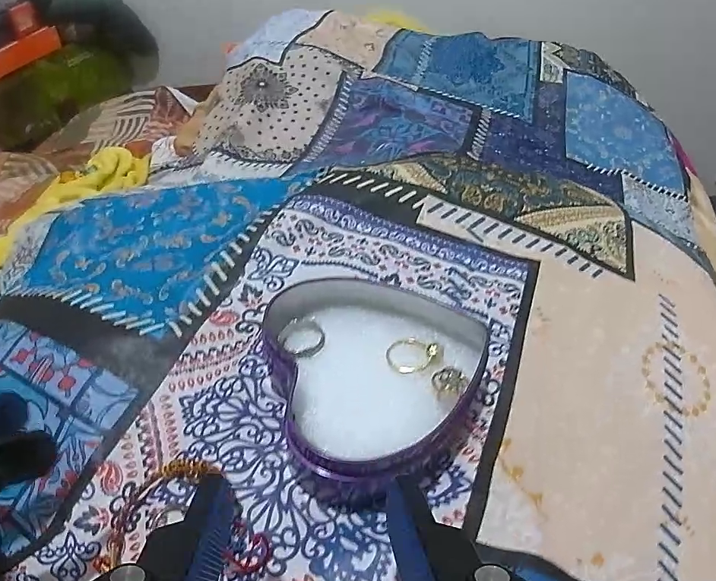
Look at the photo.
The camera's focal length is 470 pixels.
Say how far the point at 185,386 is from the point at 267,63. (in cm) 59.6 cm.
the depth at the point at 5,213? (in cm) 71.7 cm.
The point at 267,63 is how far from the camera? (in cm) 66.1 cm.
